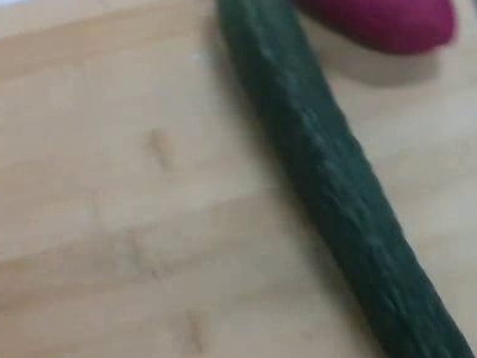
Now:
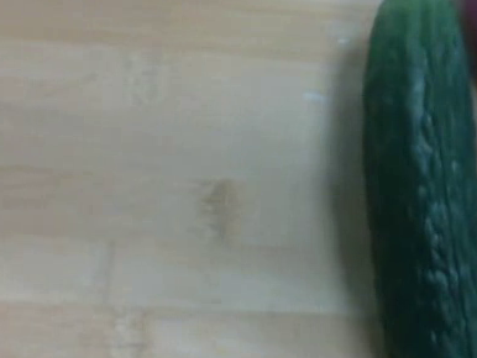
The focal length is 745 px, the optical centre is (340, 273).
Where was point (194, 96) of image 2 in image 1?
[116, 82]
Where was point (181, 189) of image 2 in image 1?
[127, 144]
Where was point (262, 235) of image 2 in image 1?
[193, 156]
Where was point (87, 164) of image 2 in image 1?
[59, 148]
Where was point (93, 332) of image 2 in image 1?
[100, 254]
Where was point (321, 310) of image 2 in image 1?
[250, 191]
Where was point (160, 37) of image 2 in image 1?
[80, 52]
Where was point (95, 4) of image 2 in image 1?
[30, 46]
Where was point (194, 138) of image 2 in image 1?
[125, 109]
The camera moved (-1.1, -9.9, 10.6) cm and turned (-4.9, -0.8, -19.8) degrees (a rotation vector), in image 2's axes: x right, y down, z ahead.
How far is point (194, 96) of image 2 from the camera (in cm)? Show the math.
Same point in image 1: (116, 82)
Lens distortion: small
Without the rotation = (116, 82) rotated by (4.9, 0.8, 19.8) degrees = (211, -51)
Parallax in y = -51 - 96 = -147 px
Pixels from centre = -51 - 273 = -324 px
Depth = (focal length × move down - pixels from centre × move ahead) / parallax = (745 × (-9.9) - (-324) × 10.6) / (-147) = (-7375.5 - (-3434.4)) / (-147) = -3941.1 / (-147) = 26.8 cm
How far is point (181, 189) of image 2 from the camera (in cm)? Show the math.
Same point in image 1: (127, 144)
Lens distortion: small
Without the rotation = (127, 144) rotated by (4.9, 0.8, 19.8) degrees = (202, 14)
Parallax in y = 14 - 189 = -175 px
Pixels from centre = 14 - 273 = -259 px
Depth = (focal length × move down - pixels from centre × move ahead) / parallax = (745 × (-9.9) - (-259) × 10.6) / (-175) = (-7375.5 - (-2745.4)) / (-175) = -4630.1 / (-175) = 26.5 cm
